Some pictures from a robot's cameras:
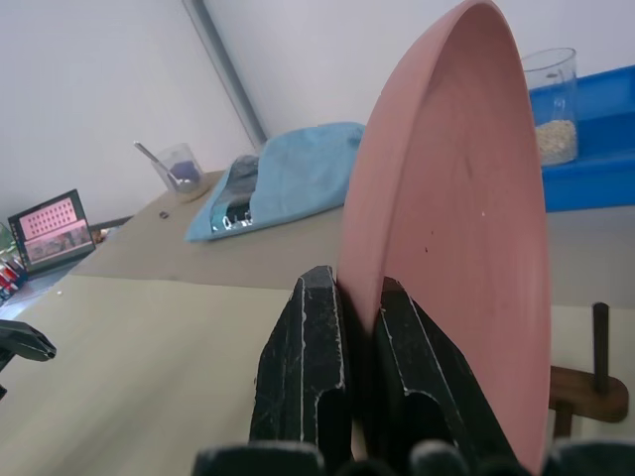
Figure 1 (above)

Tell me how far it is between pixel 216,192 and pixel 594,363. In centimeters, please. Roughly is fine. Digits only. 62
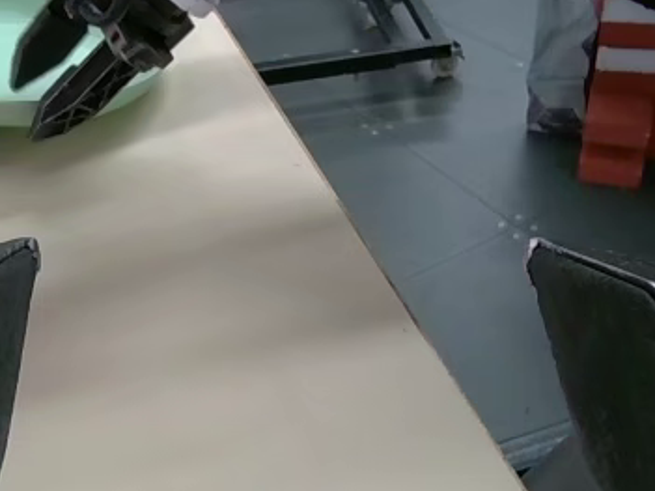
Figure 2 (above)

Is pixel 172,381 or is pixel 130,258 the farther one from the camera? pixel 130,258
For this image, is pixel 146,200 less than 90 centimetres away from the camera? yep
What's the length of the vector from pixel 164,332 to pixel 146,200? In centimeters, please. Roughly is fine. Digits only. 10
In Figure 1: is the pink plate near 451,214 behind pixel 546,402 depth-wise nope
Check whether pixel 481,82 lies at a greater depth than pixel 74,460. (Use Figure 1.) nope
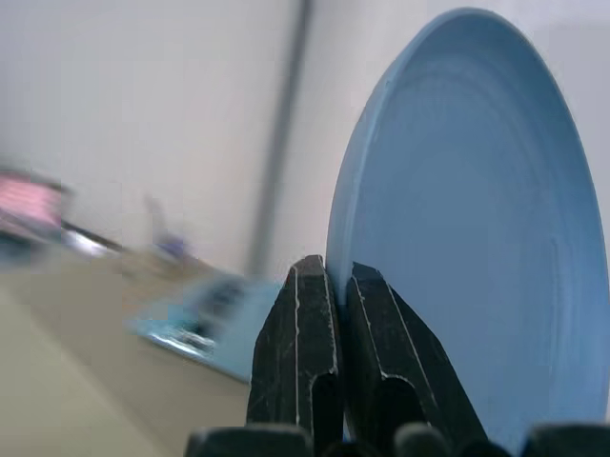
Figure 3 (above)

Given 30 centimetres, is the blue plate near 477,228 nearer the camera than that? yep
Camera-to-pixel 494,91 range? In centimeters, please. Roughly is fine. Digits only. 16
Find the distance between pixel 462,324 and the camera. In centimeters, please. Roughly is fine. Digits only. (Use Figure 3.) 15
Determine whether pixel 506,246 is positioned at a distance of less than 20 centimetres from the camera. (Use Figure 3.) yep
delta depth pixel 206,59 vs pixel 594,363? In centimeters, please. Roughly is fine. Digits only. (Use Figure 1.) 78
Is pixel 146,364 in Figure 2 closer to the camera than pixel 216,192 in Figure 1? yep
